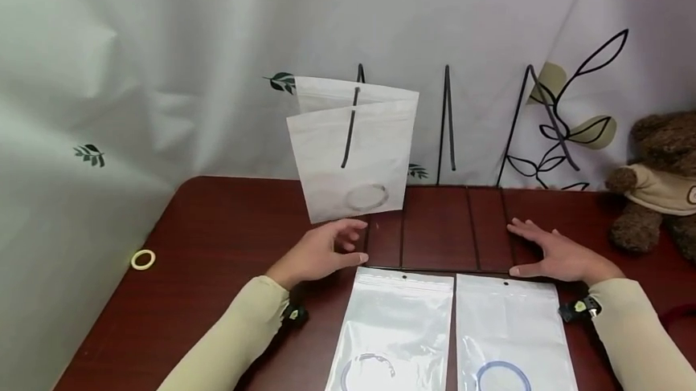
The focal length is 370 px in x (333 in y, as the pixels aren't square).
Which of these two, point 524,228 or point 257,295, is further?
point 524,228

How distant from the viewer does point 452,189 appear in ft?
2.388

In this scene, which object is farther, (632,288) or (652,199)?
(652,199)

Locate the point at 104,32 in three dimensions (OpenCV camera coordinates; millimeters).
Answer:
(-318, -236, 554)

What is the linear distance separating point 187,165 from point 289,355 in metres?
0.461

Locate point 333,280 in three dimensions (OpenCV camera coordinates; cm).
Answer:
(-2.4, 15.4, 59.7)

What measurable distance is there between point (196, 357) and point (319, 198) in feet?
0.930

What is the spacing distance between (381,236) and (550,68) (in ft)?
1.260

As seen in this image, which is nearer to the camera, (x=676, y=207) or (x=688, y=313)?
(x=688, y=313)

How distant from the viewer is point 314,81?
0.505 meters

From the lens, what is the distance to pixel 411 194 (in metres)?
0.737

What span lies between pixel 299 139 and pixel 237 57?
18.3 centimetres

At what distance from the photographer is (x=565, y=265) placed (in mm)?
502

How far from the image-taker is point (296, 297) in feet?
1.911

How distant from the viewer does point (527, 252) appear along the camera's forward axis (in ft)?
1.954

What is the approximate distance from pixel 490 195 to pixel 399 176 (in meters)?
0.241

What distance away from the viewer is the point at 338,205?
1.985 feet

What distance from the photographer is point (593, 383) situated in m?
0.441

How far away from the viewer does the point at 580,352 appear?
47.1 centimetres

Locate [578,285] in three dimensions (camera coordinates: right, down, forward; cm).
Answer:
(34.1, 14.8, 50.4)

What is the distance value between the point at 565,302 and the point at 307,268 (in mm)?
388
